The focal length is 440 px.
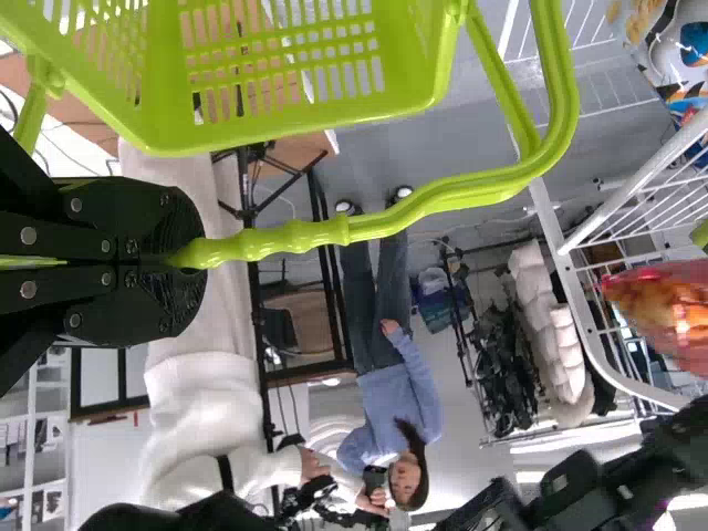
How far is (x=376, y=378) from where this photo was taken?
214.1cm

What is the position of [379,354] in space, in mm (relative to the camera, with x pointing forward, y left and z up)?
(2175, -134, -467)

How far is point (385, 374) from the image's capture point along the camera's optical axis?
6.995ft

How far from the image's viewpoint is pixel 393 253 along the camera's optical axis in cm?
231.6

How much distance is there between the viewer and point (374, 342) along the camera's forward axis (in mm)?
2206

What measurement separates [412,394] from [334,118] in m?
1.960

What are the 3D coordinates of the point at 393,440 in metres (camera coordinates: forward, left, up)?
(2.064, -0.191, -0.857)

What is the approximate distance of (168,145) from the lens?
32.4 cm

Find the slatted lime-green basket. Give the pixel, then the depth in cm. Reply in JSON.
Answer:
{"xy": [290, 114], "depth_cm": 32.3}

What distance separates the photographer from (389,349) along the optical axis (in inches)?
85.47

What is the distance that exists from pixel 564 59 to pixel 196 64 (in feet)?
0.916

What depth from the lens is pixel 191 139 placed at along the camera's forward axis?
0.328m

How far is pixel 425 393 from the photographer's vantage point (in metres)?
2.080
